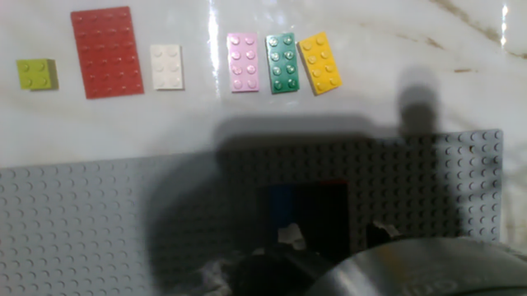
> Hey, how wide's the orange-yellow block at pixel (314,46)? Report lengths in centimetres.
I'd estimate 1.7 cm.
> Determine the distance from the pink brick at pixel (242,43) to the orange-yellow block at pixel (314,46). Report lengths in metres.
My estimate is 0.041 m.
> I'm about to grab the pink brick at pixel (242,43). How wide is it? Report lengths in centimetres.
It's about 1.6 cm across.
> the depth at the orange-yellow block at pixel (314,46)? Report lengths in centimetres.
Its depth is about 21.4 cm.
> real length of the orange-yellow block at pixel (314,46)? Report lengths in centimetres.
Maybe 3.2 cm.
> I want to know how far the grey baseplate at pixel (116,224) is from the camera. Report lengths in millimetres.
Its depth is about 228 mm.
